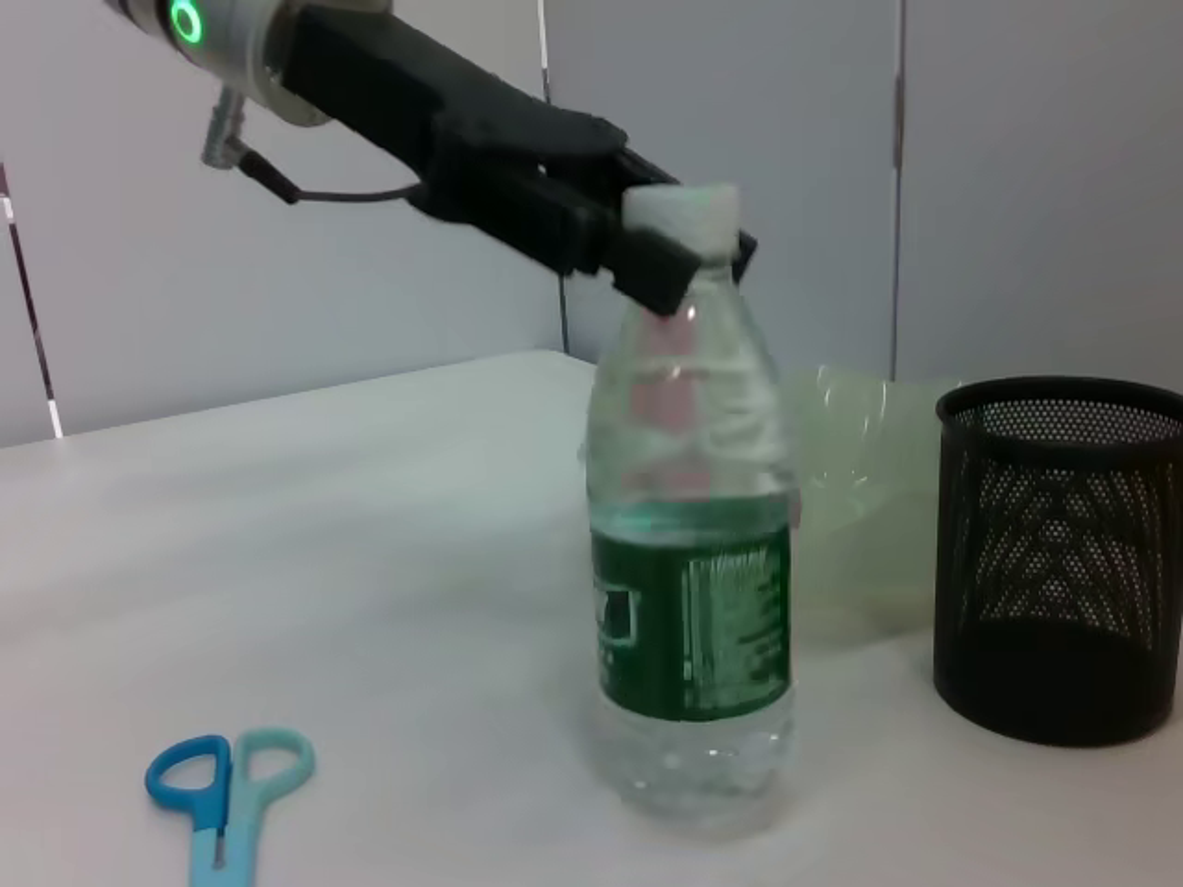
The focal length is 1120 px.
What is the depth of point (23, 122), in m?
0.738
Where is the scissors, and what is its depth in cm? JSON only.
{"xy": [228, 812], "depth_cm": 35.1}
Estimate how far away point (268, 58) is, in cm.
34.9
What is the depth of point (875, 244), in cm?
61.1
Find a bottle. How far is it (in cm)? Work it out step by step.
Location: (692, 485)
Endpoints: (683, 187), (700, 824)
Size in the image = √((700 - 683)² + (824 - 187)²) = 637 px
True size ≈ 18.9 cm
Depth = focal length · true size / size in the image = 1120 · 18.9 / 637 = 33.2 cm
